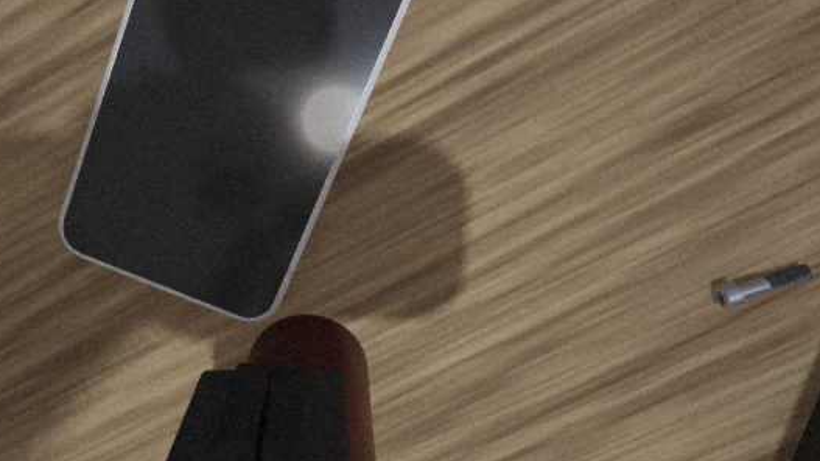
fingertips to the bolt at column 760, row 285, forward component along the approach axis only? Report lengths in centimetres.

6.6 cm

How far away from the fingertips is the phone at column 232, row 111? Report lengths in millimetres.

84 mm

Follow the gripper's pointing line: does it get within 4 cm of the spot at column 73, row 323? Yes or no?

No

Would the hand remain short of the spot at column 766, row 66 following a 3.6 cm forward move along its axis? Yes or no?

Yes

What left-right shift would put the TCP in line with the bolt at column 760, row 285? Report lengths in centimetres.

13.7 cm right

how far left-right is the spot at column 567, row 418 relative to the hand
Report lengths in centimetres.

8.8 cm right

